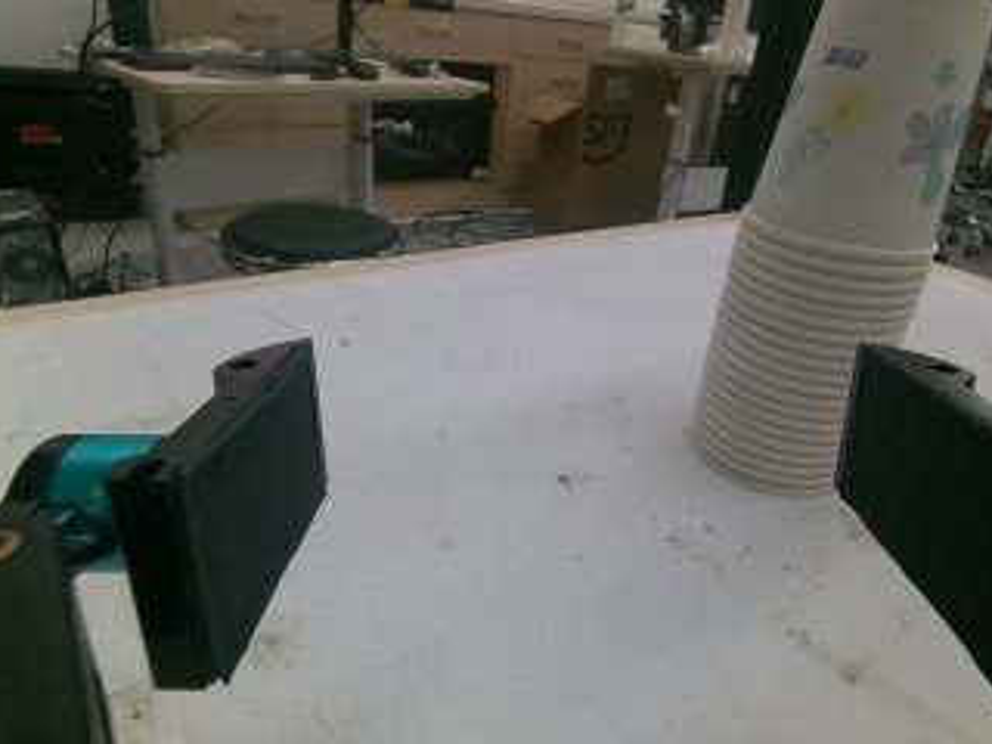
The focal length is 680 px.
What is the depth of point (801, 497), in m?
0.279
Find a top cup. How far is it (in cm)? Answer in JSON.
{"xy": [850, 187], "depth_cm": 22.7}
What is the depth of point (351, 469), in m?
0.267
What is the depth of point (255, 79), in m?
1.332
